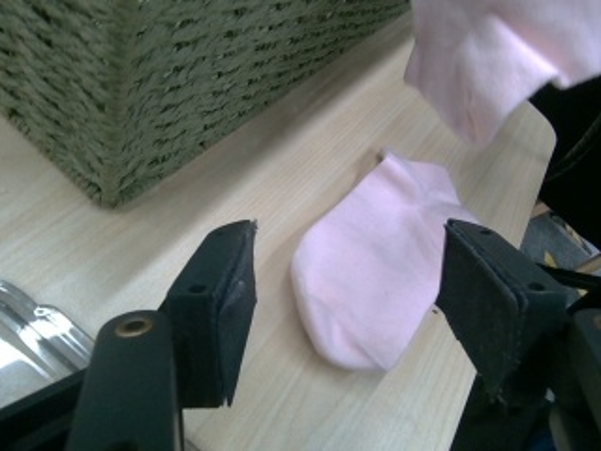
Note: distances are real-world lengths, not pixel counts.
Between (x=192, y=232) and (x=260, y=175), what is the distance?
53mm

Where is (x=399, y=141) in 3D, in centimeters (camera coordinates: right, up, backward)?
(7.2, 6.1, -29.4)

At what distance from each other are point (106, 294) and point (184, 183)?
66mm

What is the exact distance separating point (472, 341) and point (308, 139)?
19.1cm

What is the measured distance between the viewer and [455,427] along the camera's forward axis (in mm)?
211

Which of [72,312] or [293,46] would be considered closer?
[72,312]

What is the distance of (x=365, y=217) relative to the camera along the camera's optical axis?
9.69 inches

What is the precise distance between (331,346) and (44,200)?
139mm

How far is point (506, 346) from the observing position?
0.237 feet

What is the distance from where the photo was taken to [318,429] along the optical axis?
18.2 centimetres

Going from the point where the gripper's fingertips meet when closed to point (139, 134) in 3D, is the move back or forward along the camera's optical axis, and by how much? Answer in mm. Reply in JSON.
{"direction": "forward", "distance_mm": 39}

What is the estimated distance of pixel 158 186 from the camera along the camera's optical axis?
200mm

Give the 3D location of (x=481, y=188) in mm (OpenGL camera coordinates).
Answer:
(141, 29, -313)

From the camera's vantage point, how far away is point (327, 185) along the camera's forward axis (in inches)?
9.73

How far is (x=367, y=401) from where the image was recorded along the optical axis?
0.20 metres

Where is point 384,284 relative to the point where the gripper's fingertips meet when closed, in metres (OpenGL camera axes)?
(0.035, -0.026, -0.115)

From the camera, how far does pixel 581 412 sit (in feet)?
0.20

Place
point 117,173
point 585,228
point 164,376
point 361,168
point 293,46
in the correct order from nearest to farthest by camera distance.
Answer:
point 164,376, point 117,173, point 293,46, point 361,168, point 585,228

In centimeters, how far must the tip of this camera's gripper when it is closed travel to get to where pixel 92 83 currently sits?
9.1

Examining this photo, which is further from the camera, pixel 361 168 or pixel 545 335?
pixel 361 168

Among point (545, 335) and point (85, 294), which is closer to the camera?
point (545, 335)

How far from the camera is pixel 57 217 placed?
0.17 meters

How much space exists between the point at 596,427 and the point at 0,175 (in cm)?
20.9

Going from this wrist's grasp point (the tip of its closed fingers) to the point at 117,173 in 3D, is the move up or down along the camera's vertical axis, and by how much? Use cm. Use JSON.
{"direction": "up", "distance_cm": 2.8}

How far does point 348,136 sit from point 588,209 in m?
1.15

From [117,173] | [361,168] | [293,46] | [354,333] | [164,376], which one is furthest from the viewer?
[361,168]

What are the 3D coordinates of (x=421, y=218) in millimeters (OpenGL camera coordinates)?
(80, 4, -267)
